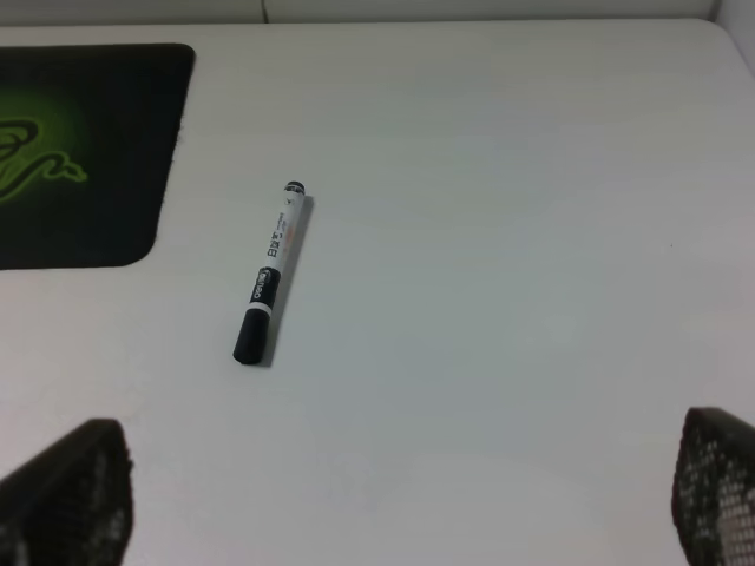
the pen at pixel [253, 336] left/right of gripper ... left
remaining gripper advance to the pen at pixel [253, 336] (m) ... 0.27
